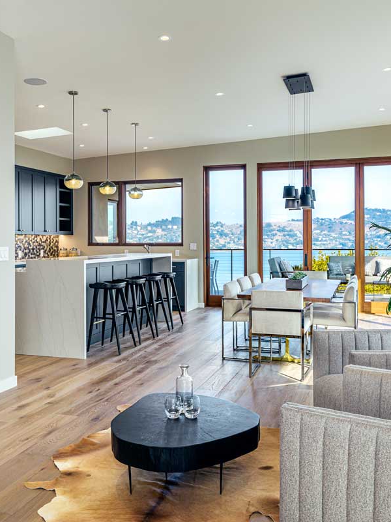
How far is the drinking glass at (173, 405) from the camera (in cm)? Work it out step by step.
Edge pixels: (172, 394), (172, 419)
Physical size ≈ 12.6 cm
Apparent size = 419 − 394 = 25 px
Focal length ≈ 470 px
Distance from the camera = focal length × physical size ÷ apparent size = 470 × 12.6 ÷ 25 = 236.9 cm
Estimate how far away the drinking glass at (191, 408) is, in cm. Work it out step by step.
Edge pixels: (195, 395), (189, 419)
Physical size ≈ 12.5 cm
Apparent size = √((195 − 189)² + (419 − 395)²) = 25 px
Distance from the camera = focal length × physical size ÷ apparent size = 470 × 12.5 ÷ 25 = 235.0 cm
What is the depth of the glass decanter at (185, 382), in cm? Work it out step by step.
Edge pixels: (184, 364), (184, 406)
Physical size ≈ 21.6 cm
Apparent size = 406 − 364 = 42 px
Distance from the camera = focal length × physical size ÷ apparent size = 470 × 21.6 ÷ 42 = 241.7 cm
